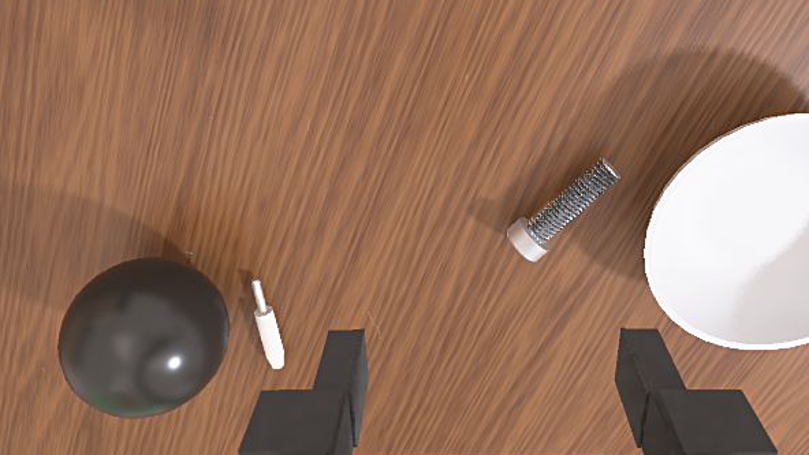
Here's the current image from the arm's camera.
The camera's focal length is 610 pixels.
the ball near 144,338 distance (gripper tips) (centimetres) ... 14
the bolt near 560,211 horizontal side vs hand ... right
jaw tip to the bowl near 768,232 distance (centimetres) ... 17
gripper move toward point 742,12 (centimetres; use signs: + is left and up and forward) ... (-10, 7, 11)
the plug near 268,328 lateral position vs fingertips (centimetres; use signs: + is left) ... 10
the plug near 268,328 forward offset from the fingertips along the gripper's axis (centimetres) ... 10
